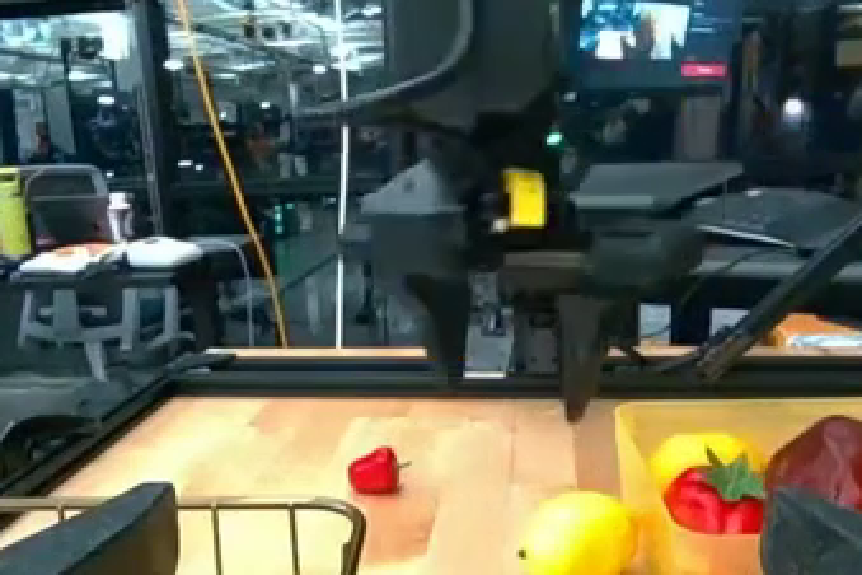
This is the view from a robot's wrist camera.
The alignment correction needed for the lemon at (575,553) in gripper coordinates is 81 millimeters right and 186 millimeters down.
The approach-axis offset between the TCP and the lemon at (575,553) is 287 millimeters.
